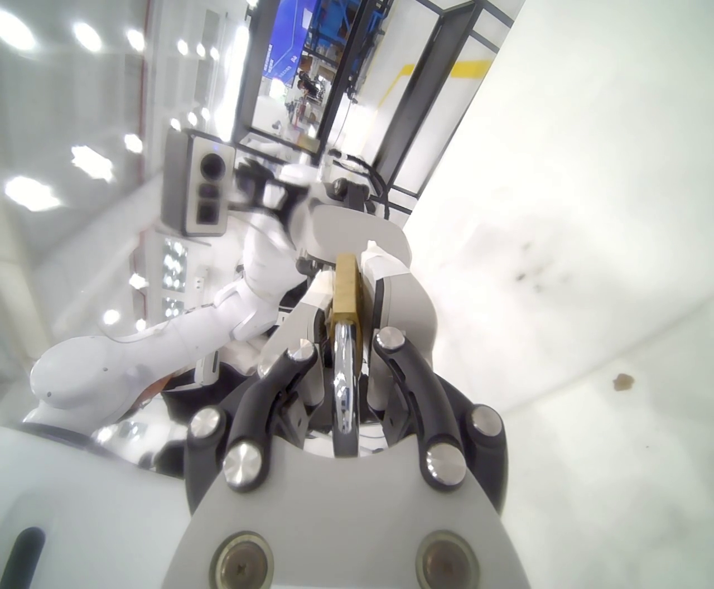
(1) If you stretched a string from the point at 598,412 straight to the point at 631,211, how long would it be?
Solution: The distance is about 6.2 inches.
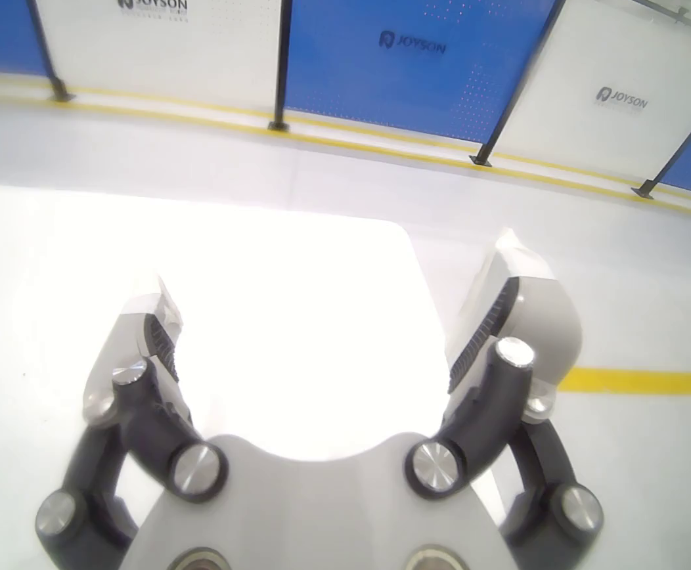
(2) If you stretched a string from the point at 485,138 straight to the point at 44,400, how long would it be?
Solution: The distance is about 97.4 inches.
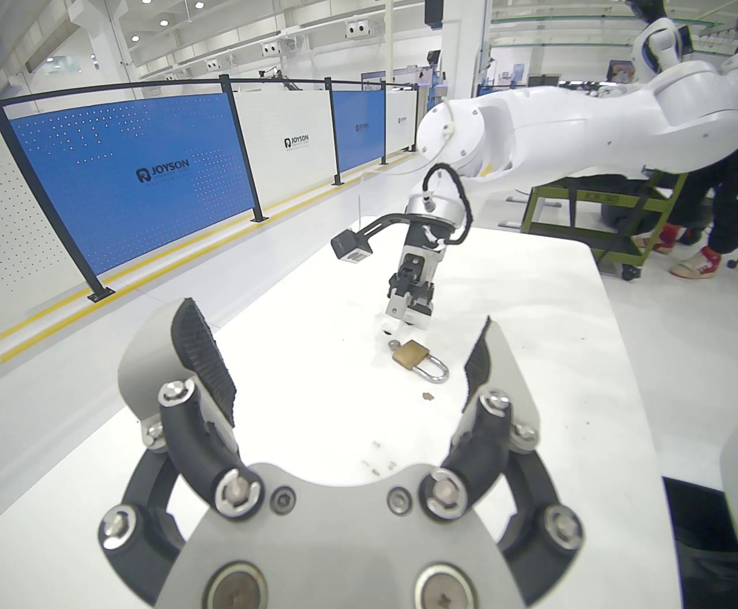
(3) If you stretched a string from the point at 306,342 straight to the point at 95,57, how long would it be?
Solution: The distance is about 194.6 inches.
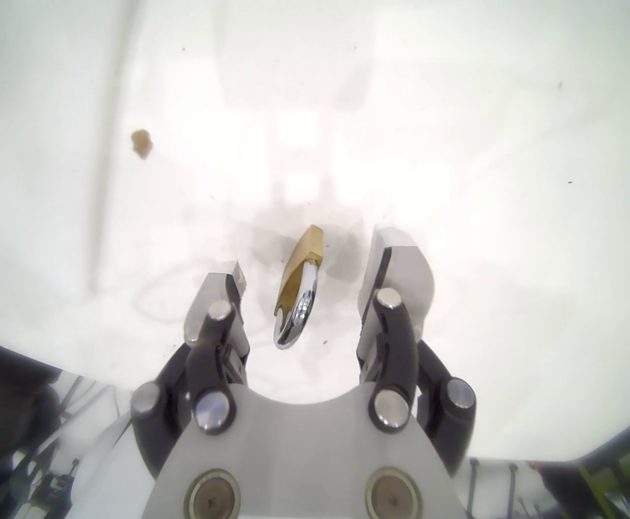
(4) If you stretched a string from the point at 124,135 straight to the point at 128,265, how long would it be?
Solution: The distance is about 3.3 inches.
